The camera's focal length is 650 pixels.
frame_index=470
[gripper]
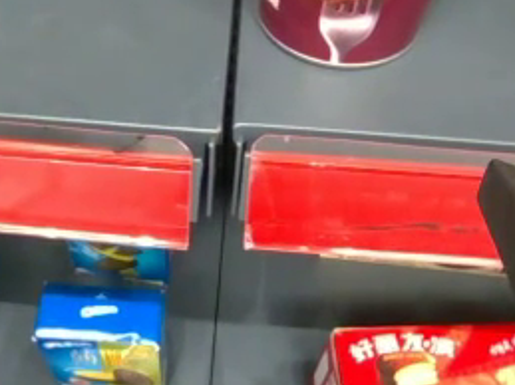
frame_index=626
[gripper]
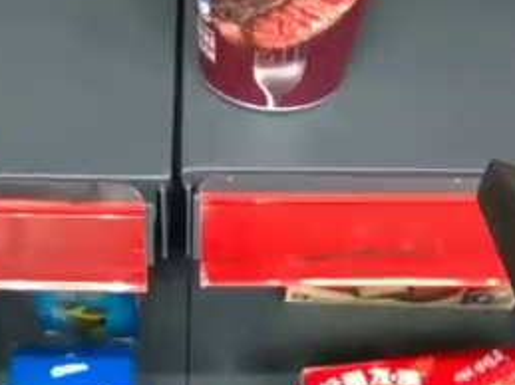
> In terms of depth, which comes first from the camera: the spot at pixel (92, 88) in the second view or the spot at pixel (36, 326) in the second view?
the spot at pixel (92, 88) in the second view
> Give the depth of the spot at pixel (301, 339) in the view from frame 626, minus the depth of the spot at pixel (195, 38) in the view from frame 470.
37.8 cm
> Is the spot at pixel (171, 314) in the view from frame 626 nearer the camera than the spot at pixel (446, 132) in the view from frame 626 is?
no
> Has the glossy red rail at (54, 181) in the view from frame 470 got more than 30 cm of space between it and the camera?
no
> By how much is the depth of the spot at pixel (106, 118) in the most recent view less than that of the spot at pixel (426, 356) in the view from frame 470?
22.8 cm
